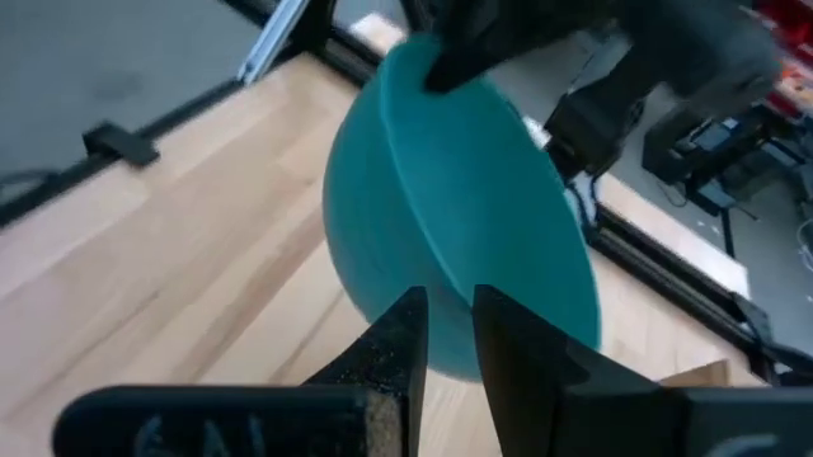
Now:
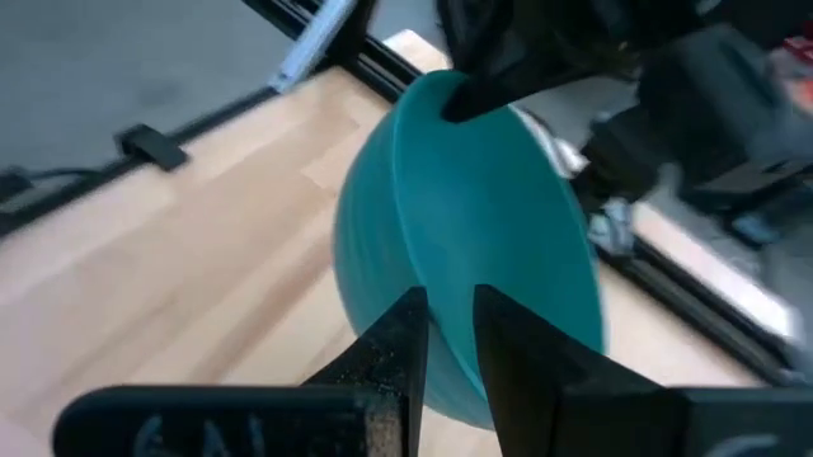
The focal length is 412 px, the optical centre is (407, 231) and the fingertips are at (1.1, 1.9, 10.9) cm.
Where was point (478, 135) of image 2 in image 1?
[459, 108]
